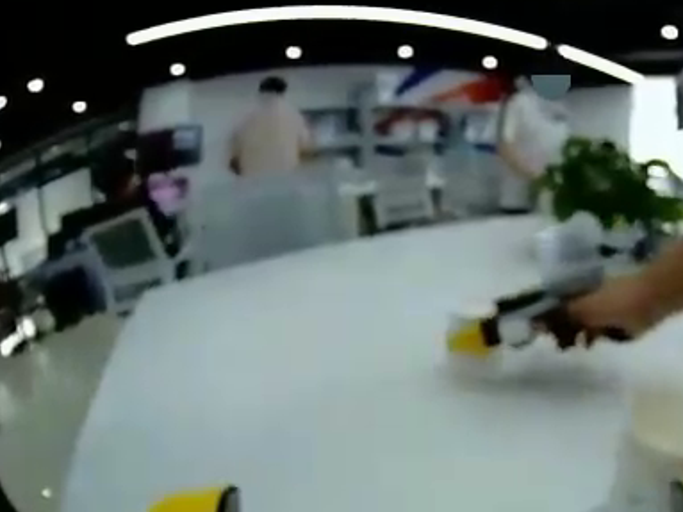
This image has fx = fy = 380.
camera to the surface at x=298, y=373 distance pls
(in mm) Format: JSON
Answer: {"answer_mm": 477}
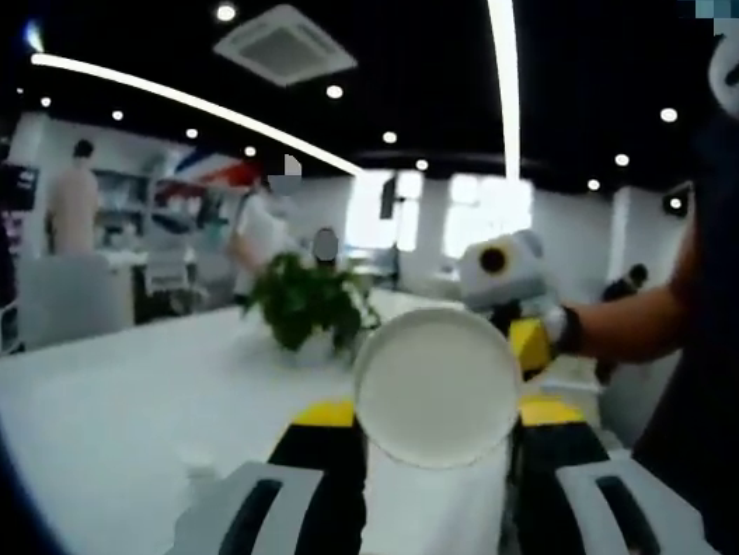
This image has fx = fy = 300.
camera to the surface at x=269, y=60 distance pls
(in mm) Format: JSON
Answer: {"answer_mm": 1871}
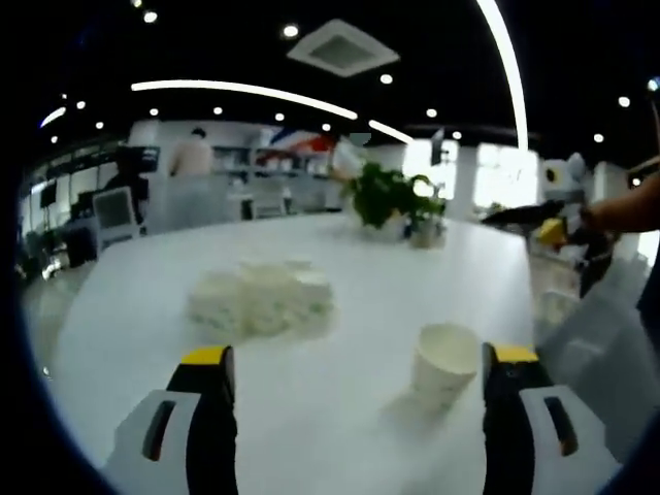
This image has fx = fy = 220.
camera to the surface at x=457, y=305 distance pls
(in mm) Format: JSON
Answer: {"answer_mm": 394}
